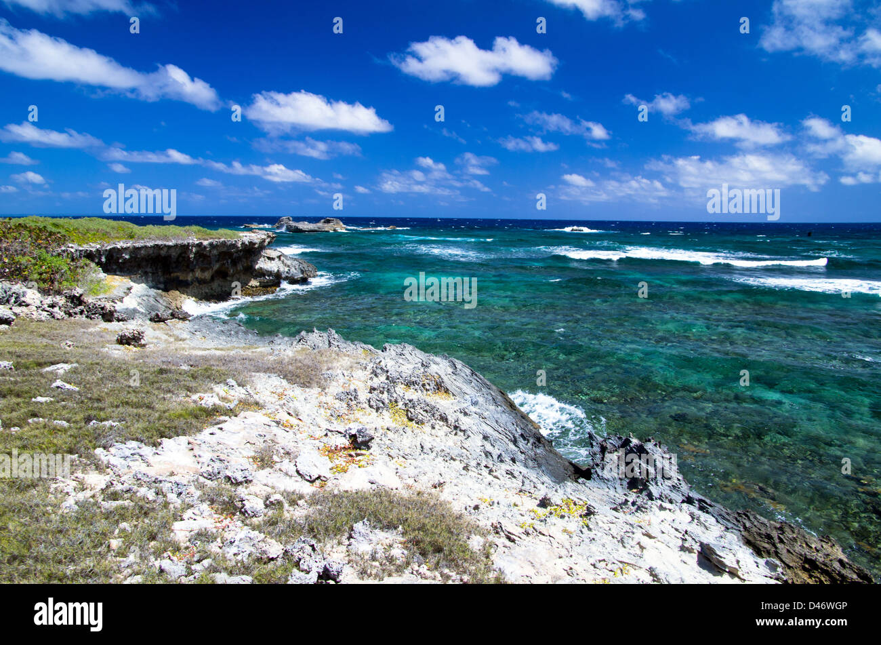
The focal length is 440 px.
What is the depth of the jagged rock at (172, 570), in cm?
482.4
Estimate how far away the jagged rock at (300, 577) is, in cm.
501.2
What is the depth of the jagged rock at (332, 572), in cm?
512.1
